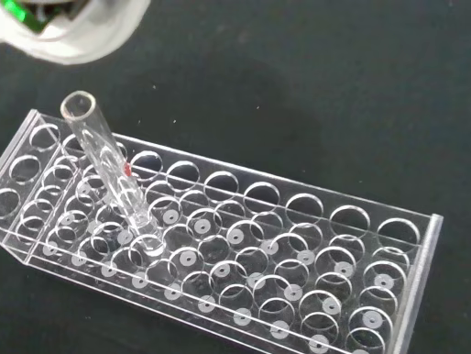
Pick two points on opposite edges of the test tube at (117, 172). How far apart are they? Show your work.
Physical span ≈ 1.5 cm
Edges: (102, 180), (129, 167)
Span in the image = √((129 - 102)² + (180 - 167)²) = 30 px
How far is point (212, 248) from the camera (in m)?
0.366
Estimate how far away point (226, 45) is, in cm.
45.1
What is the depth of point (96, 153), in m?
0.269
